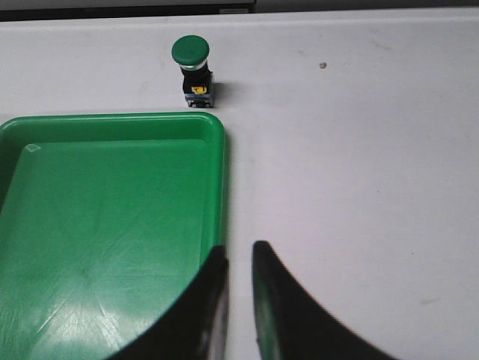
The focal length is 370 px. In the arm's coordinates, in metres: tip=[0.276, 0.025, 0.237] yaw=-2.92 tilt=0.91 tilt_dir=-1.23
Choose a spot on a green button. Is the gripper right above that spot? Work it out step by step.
Green button: pixel (190, 50)
Where the gripper would land: (244, 271)
Offset right in the image: about -0.067 m
Offset up in the image: about 0.262 m
Image right, in the arm's axes = (cos(yaw), sin(yaw)) = (cos(-2.92), sin(-2.92)) = (-0.976, -0.220)
Image up, in the arm's axes = (-sin(yaw), cos(yaw)) = (0.220, -0.976)
Move = offset right * image right + offset up * image up = -0.067 * (-0.976, -0.220) + 0.262 * (0.220, -0.976) = (0.123, -0.241) m
Target = tip + move = (0.276, 0.025) + (0.123, -0.241) = (0.399, -0.216) m
Length of the move = sqrt(0.123^2 + (-0.241)^2) = 0.271 m
Lined up (within 0.02 m)? 0.271 >= 0.02, so no
